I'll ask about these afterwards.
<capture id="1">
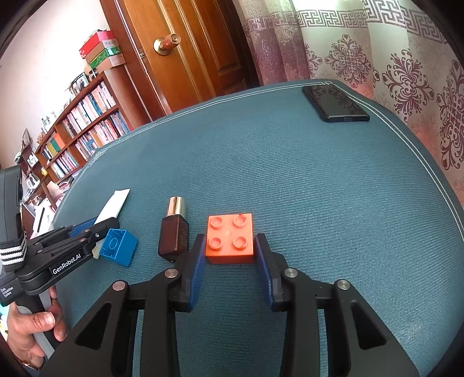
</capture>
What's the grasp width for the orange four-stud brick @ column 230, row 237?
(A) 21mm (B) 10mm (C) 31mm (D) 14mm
(C)
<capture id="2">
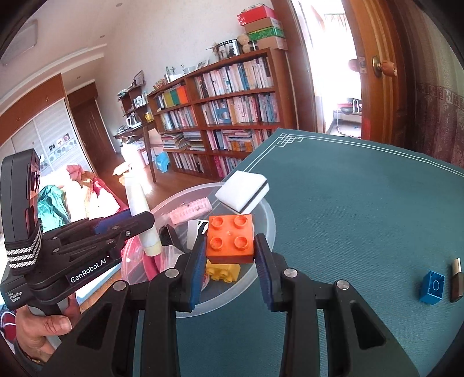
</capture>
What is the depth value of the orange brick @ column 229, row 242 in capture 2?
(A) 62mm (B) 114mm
(B)
